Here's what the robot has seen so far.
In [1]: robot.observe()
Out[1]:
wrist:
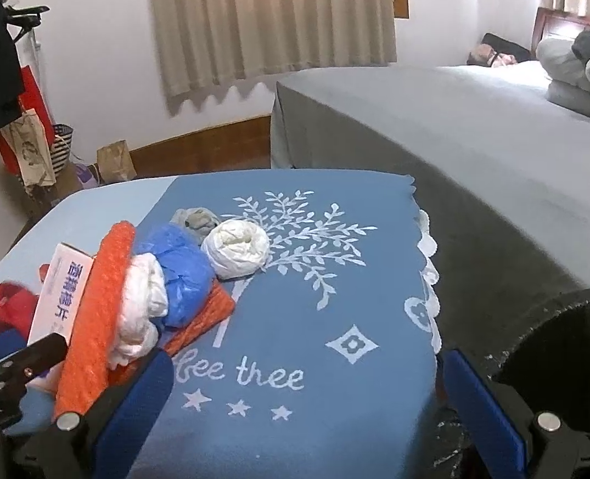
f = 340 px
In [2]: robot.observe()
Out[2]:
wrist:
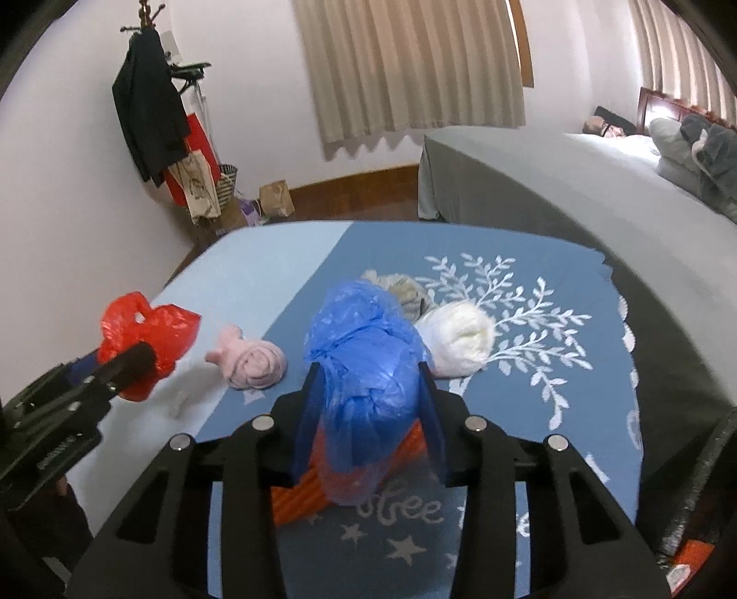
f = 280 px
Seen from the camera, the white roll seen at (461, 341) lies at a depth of 16 centimetres.
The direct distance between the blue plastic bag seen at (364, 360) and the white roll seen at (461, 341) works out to 7 centimetres.
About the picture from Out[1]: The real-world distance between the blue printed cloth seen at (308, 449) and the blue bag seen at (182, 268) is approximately 15 centimetres.
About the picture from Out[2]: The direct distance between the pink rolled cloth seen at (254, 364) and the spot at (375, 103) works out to 193 centimetres.
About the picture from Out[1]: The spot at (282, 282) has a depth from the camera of 28 centimetres.
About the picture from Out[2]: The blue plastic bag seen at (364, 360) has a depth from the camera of 12 centimetres.
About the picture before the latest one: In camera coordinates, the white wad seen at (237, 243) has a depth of 27 centimetres.
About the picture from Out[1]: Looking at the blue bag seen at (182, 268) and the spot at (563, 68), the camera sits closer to the blue bag seen at (182, 268).
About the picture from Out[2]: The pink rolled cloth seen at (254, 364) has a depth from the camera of 18 centimetres.
